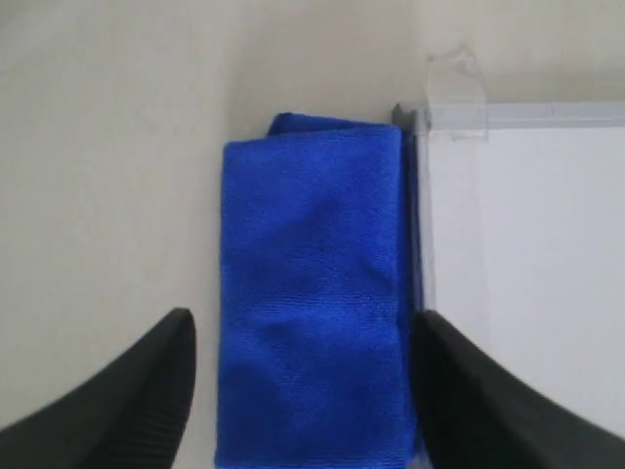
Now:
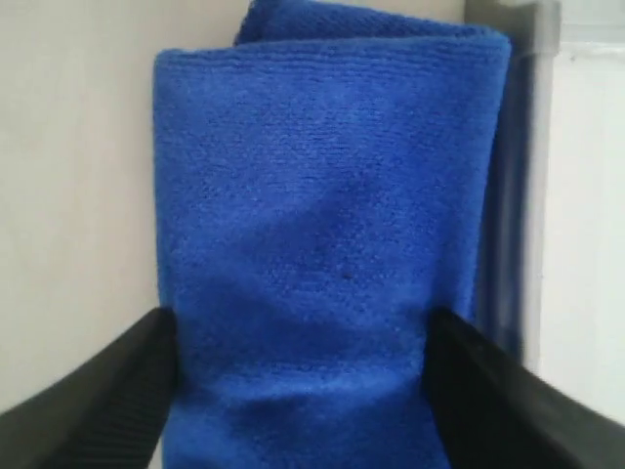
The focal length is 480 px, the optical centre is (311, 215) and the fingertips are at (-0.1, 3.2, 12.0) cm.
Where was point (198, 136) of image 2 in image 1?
[246, 182]
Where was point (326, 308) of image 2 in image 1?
[311, 267]
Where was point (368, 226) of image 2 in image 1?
[333, 223]
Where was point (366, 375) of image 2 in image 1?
[333, 307]
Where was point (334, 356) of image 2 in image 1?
[315, 294]
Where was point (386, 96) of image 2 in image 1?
[340, 157]
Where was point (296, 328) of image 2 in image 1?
[294, 280]
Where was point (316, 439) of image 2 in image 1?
[307, 346]
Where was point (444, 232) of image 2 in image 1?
[375, 226]
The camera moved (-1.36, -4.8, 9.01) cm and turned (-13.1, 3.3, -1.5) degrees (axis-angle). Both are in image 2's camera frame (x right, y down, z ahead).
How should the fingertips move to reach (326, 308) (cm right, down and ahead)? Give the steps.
In image 1: (311, 267)
Lens distortion: small
With the camera's turn undone = (311, 267) rotated by (13.1, -3.3, 1.5) degrees = (283, 156)
Shift in y = 156 - 308 = -152 px
Pixels from centre = 156 - 215 = -59 px
Depth = (focal length × move down - pixels from centre × move ahead) / shift = (480 × (-4.8) - (-59) × 9.01) / (-152) = (-2304 - (-531.59)) / (-152) = -1772.41 / (-152) = 11.7 cm
Right of the camera = (x - centre x) × depth / focal length = (326 - 311) × 11.7 / 480 = 0.4 cm
Down from the camera = (y - centre y) × depth / focal length = (308 - 215) × 11.7 / 480 = 2.3 cm
From the fingertips = (right, down, depth) - fingertips = (0.4, 2.3, 11.7) - (-0.1, 3.2, 12.0) = (0.5, -0.9, -0.3) cm
Between the fingers? maybe
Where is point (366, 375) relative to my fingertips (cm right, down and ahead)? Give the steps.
In image 1: (333, 307)
Lens distortion: small
With the camera's turn undone = (333, 307) rotated by (13.1, -3.3, 1.5) degrees = (304, 196)
Shift in y = 196 - 375 = -179 px
Pixels from centre = 196 - 215 = -19 px
Depth = (focal length × move down - pixels from centre × move ahead) / shift = (480 × (-4.8) - (-19) × 9.01) / (-179) = (-2304 - (-171.19)) / (-179) = -2132.81 / (-179) = 11.9 cm
Right of the camera = (x - centre x) × depth / focal length = (366 - 311) × 11.9 / 480 = 1.4 cm
Down from the camera = (y - centre y) × depth / focal length = (375 - 215) × 11.9 / 480 = 4.0 cm
From the fingertips = (right, down, depth) - fingertips = (1.4, 4.0, 11.9) - (-0.1, 3.2, 12.0) = (1.5, 0.8, -0.1) cm
Between the fingers? yes
